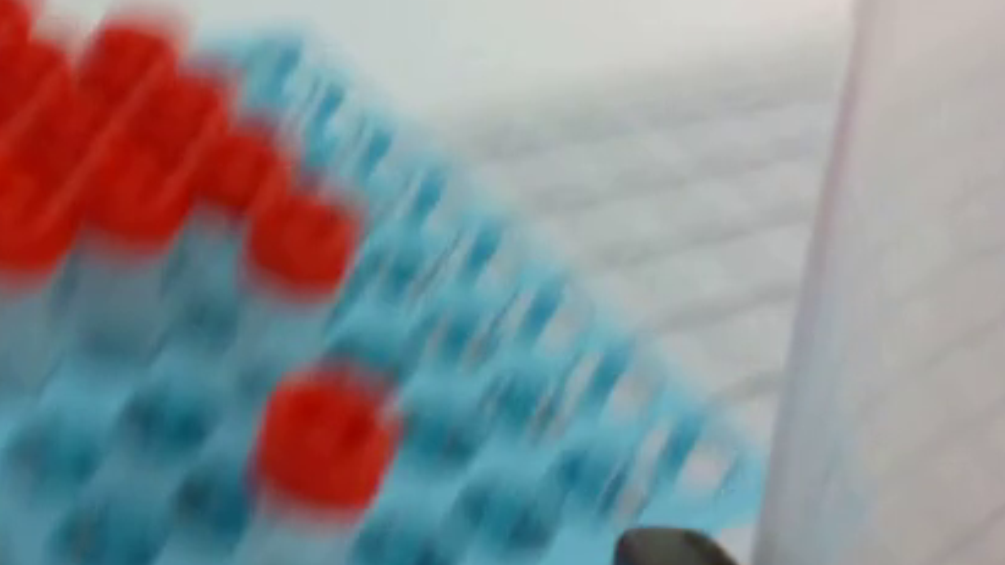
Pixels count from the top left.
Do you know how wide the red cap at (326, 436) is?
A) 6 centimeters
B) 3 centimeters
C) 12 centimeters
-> B
